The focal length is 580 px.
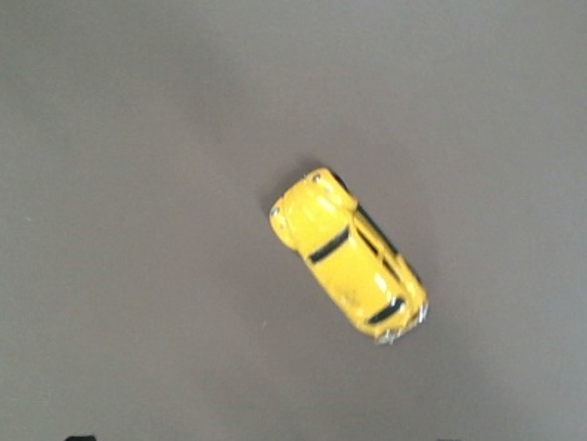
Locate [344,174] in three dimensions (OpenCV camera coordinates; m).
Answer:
(0.030, -0.027, 0.337)

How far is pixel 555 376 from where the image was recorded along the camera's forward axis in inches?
13.52

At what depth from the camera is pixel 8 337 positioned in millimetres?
394

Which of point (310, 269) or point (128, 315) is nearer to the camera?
point (310, 269)

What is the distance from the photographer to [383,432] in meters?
0.368

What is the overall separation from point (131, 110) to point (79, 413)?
214 mm

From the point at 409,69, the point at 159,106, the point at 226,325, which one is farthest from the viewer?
the point at 226,325

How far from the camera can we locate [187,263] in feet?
1.191

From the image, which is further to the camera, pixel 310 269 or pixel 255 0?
pixel 310 269

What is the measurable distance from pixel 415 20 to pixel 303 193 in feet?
0.367

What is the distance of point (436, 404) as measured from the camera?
35.9cm

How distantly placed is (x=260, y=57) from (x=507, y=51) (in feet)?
0.445

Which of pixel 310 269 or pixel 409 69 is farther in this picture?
pixel 310 269

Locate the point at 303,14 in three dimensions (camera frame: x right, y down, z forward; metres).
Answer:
(0.005, -0.113, 0.320)

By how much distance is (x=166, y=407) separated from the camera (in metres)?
0.388

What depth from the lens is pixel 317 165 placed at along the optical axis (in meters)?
0.338

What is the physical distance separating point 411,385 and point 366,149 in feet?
0.497

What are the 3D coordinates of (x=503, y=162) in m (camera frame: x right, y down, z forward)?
(0.118, -0.033, 0.322)

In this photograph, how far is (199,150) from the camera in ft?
1.135

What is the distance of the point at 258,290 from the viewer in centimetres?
36.0

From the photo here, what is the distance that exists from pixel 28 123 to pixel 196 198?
0.371ft

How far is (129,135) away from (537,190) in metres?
0.241

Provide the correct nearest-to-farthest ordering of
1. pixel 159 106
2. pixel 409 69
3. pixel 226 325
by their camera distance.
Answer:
pixel 409 69 < pixel 159 106 < pixel 226 325
